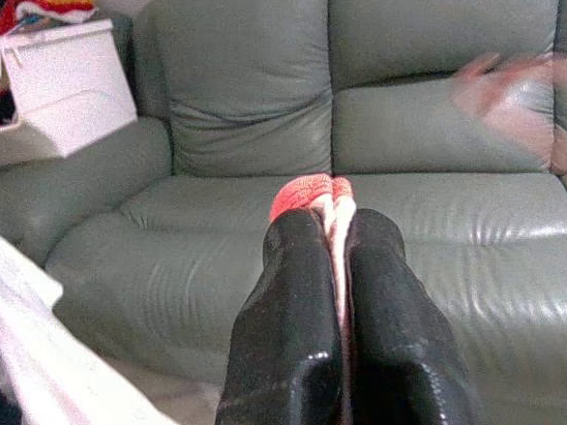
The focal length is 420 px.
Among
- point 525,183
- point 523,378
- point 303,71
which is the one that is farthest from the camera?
point 303,71

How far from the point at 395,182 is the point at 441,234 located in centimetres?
21.9

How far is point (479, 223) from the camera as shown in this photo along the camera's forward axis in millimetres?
761

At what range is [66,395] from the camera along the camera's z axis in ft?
1.513

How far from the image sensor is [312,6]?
101.1cm

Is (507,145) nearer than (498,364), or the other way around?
(498,364)

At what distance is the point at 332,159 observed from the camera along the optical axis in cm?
107.9

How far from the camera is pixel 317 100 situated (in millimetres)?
1086

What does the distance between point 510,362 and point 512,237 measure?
0.768ft

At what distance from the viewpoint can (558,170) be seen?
90.0cm

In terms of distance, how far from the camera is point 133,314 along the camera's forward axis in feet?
2.639

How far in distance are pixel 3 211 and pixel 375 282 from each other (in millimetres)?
1017

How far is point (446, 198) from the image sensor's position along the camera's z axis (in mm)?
846

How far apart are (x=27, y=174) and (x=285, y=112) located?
619 millimetres

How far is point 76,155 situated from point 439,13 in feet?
2.992

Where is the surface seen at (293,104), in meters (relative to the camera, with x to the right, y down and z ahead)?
(0.027, -0.276, 1.071)

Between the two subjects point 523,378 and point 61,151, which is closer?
point 523,378

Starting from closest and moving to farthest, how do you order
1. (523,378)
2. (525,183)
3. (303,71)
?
(523,378), (525,183), (303,71)

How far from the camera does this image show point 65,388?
45.8 cm

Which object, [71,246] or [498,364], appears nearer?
[498,364]

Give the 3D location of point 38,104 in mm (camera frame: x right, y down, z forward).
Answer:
(-553, -244, 963)

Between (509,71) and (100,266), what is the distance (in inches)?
38.76

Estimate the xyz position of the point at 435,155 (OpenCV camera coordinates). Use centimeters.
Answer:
(35.3, -13.2, 95.7)
